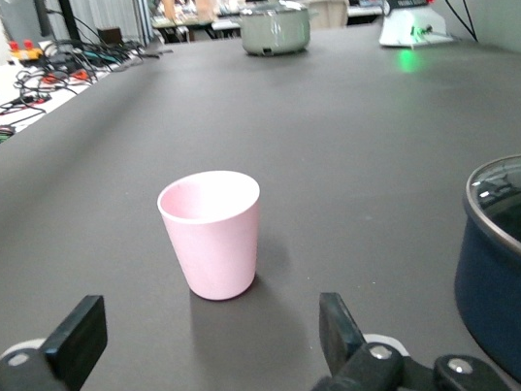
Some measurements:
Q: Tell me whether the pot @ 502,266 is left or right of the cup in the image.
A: Right
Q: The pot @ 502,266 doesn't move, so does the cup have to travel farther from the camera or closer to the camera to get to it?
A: Closer
